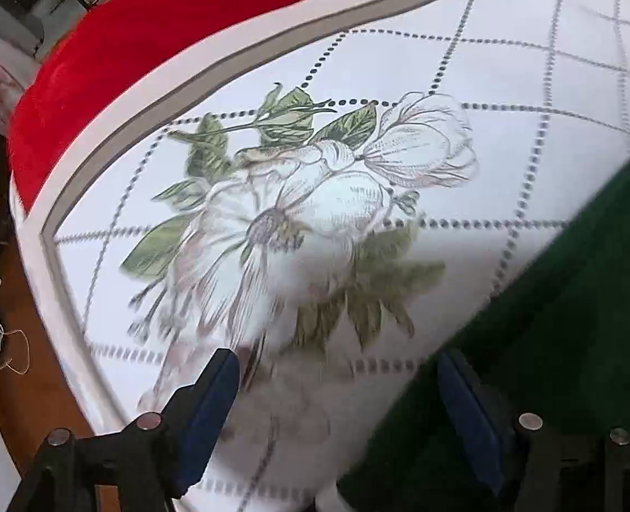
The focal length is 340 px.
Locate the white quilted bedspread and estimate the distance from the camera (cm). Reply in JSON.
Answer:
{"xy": [310, 198], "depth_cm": 12.8}

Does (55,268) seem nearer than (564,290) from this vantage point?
No

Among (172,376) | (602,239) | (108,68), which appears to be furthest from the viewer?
(108,68)

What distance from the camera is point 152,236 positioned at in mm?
137

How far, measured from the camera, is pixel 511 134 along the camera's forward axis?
11.7 centimetres

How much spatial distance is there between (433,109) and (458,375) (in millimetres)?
104

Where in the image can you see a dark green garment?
(624, 308)

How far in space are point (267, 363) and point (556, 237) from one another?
0.122m

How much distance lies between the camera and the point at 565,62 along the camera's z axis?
11.5 cm

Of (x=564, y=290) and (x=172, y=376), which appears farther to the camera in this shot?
(x=172, y=376)

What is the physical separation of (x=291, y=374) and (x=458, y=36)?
6.77 inches

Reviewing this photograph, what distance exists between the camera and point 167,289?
0.131m

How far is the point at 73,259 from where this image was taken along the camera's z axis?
0.147 meters

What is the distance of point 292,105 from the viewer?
13.8 centimetres

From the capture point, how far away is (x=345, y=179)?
0.416 ft

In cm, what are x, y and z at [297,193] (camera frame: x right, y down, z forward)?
(-0.7, -2.4, 12.9)

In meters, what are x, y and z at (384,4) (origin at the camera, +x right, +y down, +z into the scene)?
(0.035, -0.136, 0.141)

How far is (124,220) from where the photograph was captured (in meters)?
0.142

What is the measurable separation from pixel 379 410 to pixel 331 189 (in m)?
0.085
